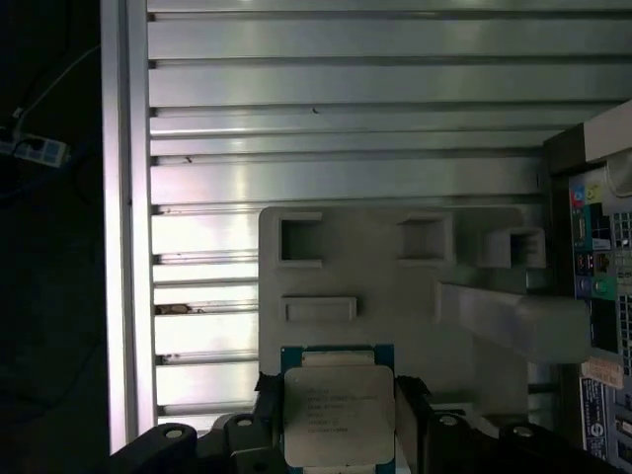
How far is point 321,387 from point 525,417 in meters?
0.25

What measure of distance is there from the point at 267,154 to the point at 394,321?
16.9 centimetres

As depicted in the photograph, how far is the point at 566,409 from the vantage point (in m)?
0.31

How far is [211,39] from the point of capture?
319 mm

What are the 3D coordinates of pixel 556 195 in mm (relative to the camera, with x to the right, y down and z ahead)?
(194, -38, 310)

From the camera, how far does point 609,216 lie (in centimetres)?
27.2

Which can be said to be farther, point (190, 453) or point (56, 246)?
point (56, 246)

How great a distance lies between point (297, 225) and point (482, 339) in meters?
0.17

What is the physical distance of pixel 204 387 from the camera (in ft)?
1.01

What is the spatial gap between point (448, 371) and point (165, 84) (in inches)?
12.82

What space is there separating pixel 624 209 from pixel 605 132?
53mm

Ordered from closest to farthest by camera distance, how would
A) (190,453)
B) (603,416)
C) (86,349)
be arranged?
1. (190,453)
2. (603,416)
3. (86,349)

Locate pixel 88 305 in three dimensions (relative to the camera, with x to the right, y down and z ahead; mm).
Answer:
(-638, 178, 1095)

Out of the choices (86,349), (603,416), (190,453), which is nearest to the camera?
(190,453)

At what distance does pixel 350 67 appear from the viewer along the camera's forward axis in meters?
0.32

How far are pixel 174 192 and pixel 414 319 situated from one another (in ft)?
0.71

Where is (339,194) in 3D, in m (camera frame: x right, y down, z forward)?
(0.020, -0.039, 0.318)

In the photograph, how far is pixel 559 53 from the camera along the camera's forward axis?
0.33 m

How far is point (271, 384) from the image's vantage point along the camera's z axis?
14.4cm

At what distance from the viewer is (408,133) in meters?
0.32

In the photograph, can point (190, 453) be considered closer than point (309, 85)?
Yes

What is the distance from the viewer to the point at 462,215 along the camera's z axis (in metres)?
0.32

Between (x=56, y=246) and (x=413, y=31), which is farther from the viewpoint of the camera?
(x=56, y=246)
